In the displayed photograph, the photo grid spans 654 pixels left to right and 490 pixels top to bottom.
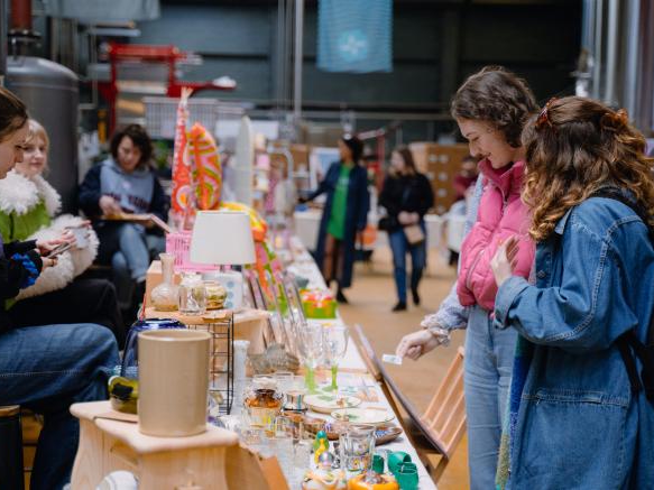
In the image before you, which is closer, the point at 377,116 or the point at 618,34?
the point at 618,34

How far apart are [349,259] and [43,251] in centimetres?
608

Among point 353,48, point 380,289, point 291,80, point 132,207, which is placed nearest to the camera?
point 132,207

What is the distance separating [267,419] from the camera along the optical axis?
89.7 inches

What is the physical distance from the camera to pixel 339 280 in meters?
9.04

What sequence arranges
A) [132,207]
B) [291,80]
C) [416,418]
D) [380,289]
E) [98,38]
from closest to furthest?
[416,418]
[132,207]
[380,289]
[98,38]
[291,80]

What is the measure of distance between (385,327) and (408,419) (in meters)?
4.46

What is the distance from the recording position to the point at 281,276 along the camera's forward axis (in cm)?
390

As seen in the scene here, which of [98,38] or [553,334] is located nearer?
[553,334]

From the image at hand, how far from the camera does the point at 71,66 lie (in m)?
9.59

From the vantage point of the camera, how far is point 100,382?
104 inches

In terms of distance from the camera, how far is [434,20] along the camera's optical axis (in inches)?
746

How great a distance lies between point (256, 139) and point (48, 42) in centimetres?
274

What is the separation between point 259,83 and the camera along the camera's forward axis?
750 inches

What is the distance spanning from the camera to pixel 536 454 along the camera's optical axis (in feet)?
6.65

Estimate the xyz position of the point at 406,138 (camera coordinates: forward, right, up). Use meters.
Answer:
(19.57, 1.71, 2.29)

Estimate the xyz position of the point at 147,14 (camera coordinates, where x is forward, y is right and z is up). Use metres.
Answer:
(7.35, -1.45, 1.87)

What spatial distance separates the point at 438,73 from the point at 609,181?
17.7 metres

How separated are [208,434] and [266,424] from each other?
1.81ft

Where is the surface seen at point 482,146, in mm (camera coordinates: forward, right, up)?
(2503, 429, 271)

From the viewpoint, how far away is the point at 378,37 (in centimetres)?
837

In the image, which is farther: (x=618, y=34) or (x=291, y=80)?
(x=291, y=80)

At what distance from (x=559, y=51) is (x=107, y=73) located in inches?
417
